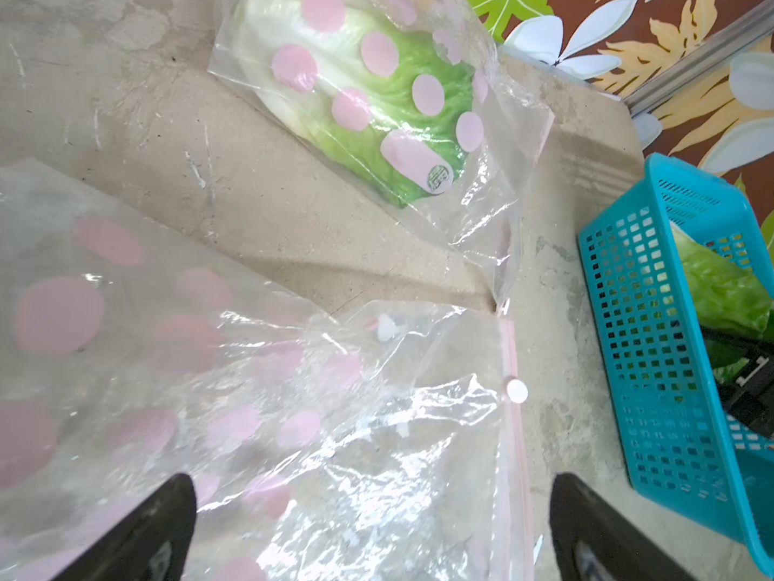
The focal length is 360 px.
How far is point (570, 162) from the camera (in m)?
0.488
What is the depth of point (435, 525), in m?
0.268
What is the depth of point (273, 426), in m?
0.232
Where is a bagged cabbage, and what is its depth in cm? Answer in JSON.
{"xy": [367, 62], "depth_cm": 23.3}
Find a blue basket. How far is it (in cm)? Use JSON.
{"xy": [706, 467], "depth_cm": 30.8}
